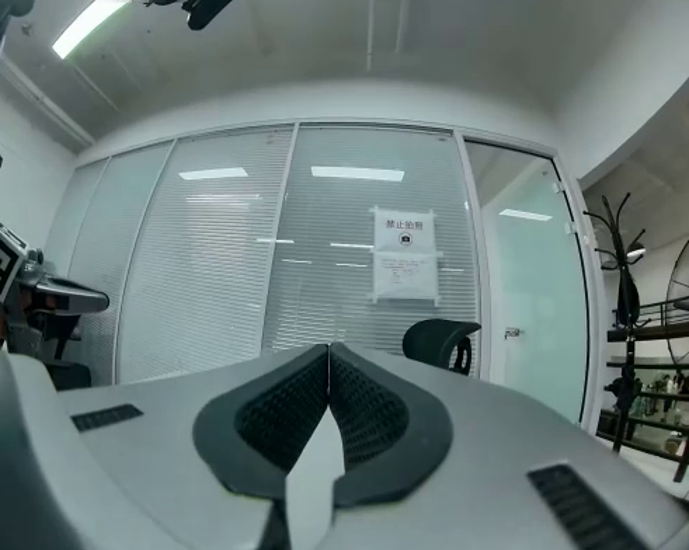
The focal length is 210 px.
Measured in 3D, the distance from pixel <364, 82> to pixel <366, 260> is 1.42 meters.
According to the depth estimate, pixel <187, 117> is 1.27 meters from the camera.
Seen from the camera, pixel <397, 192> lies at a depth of 1.08 meters.
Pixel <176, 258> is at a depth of 1.06 meters.
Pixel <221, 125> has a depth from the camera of 1.22 meters.
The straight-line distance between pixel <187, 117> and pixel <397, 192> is 1.91 meters.
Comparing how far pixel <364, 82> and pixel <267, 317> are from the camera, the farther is pixel <364, 82>.
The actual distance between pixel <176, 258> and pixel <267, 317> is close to 0.70 meters.
